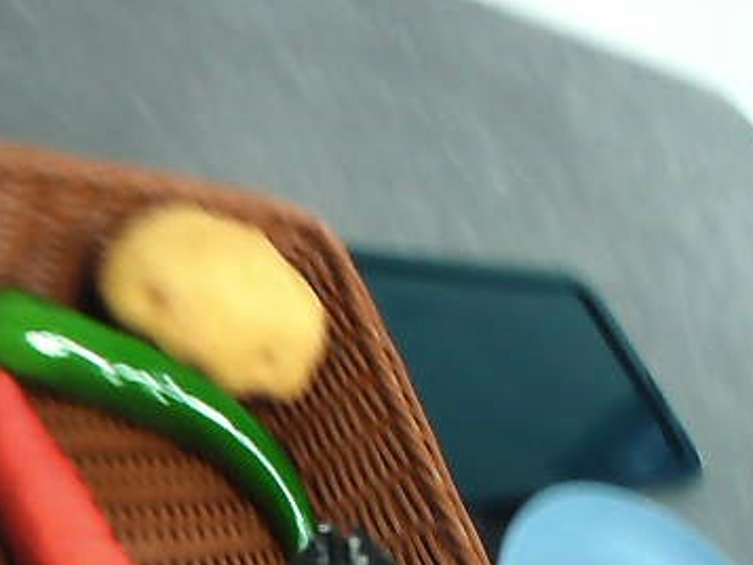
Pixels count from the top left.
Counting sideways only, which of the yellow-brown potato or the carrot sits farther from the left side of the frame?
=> The yellow-brown potato.
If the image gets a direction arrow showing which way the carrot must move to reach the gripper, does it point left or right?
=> Right.
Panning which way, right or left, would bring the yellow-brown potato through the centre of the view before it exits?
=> Left.
